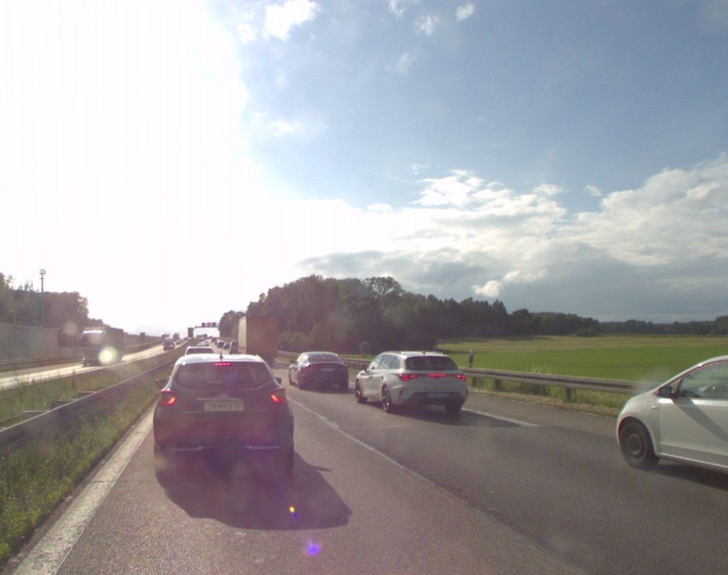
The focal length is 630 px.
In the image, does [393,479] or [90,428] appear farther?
[90,428]

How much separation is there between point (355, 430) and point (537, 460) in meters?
3.62

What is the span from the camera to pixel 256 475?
7293mm

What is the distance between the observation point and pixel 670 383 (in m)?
8.46

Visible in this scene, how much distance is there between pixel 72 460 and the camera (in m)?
7.32

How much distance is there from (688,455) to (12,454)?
7.62 metres

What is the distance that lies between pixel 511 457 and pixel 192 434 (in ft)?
14.5

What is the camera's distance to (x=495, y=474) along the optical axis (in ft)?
25.8

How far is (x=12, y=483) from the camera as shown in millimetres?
5277

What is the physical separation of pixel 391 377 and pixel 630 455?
6.87 m

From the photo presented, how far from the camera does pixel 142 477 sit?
7107 mm

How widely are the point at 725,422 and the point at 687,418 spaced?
0.52 metres

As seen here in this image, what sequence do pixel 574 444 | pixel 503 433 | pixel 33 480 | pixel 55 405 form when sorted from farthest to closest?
pixel 503 433
pixel 574 444
pixel 55 405
pixel 33 480

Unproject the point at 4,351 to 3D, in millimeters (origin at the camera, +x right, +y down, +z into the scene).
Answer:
(-44382, 7452, 70205)

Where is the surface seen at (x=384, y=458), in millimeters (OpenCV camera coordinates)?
(198, 2280, 8722)

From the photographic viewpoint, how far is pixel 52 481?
6.19 m

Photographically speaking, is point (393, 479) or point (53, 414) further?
point (53, 414)

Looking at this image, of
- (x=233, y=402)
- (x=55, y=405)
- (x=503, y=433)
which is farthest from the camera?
(x=503, y=433)

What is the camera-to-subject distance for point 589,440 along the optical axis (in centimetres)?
1101

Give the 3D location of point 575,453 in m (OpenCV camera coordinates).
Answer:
(2.79, 2.32, 9.67)

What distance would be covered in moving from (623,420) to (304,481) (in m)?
4.38

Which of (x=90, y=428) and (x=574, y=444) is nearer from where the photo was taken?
(x=90, y=428)

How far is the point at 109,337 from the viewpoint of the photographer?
64.6m
